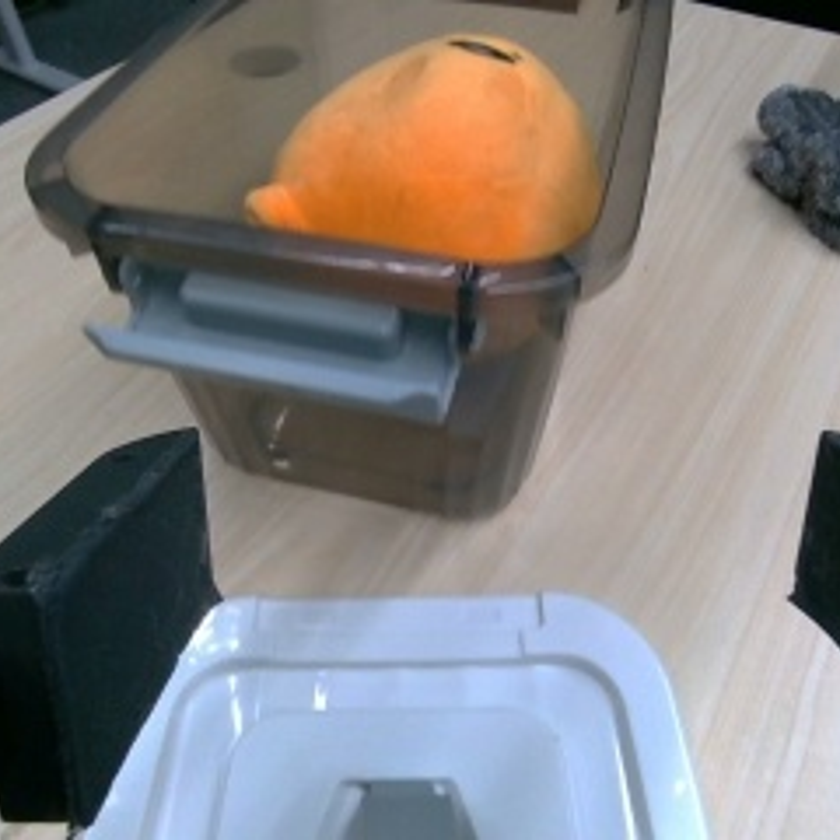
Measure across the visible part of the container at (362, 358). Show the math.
True size ~ 13.2 cm
Edges: (99, 259), (624, 259)
Size in pixels = 624 - 99 = 525 px
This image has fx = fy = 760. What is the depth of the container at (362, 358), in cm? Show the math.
Depth = focal length * true size / size in pixels = 760 * 13.2 / 525 = 19.1 cm
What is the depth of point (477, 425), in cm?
23.0
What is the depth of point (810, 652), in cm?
24.9
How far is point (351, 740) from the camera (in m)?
0.229
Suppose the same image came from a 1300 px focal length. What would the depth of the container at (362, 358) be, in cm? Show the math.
Depth = focal length * true size / size in pixels = 1300 * 13.2 / 525 = 32.7 cm
